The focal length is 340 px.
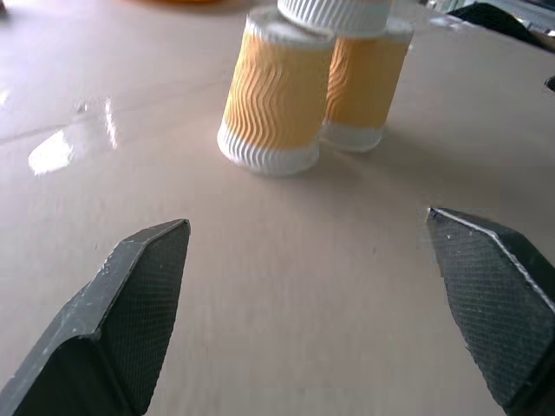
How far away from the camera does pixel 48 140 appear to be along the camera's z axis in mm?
242

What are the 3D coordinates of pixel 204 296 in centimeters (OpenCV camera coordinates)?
(-3.8, 4.6, 17.2)

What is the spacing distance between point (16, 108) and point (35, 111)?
1.3 cm

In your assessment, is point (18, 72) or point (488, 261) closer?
point (488, 261)

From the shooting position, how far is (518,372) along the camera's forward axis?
0.209ft

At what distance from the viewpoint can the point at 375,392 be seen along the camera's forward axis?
0.15 m

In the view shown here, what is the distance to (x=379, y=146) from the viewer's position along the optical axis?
0.32 m

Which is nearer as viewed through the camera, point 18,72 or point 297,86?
point 297,86

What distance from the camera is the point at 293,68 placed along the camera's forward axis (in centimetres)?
19.8

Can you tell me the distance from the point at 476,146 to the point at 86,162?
357 millimetres

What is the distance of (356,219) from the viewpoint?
0.24 meters

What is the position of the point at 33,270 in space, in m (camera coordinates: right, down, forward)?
(-0.121, 0.033, 0.165)

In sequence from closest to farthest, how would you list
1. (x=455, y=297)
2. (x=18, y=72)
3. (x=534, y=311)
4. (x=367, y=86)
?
1. (x=534, y=311)
2. (x=455, y=297)
3. (x=367, y=86)
4. (x=18, y=72)

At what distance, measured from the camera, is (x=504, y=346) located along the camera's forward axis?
0.222 feet

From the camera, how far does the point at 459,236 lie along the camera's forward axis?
0.280ft

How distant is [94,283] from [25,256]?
140mm

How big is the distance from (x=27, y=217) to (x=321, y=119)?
0.615ft

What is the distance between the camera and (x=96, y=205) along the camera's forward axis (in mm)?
205

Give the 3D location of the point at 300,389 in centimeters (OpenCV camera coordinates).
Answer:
(0.9, 8.0, 14.6)

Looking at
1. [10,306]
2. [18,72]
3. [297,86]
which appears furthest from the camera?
[18,72]

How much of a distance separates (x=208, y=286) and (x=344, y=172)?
150 mm

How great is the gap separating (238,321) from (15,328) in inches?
3.74

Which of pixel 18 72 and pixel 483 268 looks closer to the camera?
pixel 483 268
